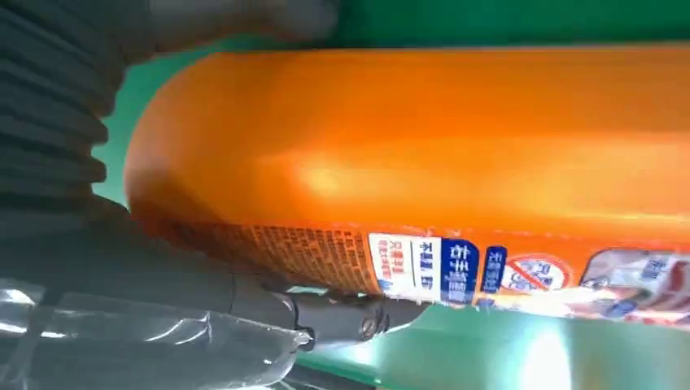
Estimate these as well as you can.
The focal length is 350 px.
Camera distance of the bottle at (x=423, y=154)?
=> about 8.7 cm
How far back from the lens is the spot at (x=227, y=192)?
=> about 10.4 cm
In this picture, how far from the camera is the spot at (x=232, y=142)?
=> about 10.2 cm
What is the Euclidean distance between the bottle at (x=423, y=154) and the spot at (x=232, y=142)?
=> about 5.5 cm
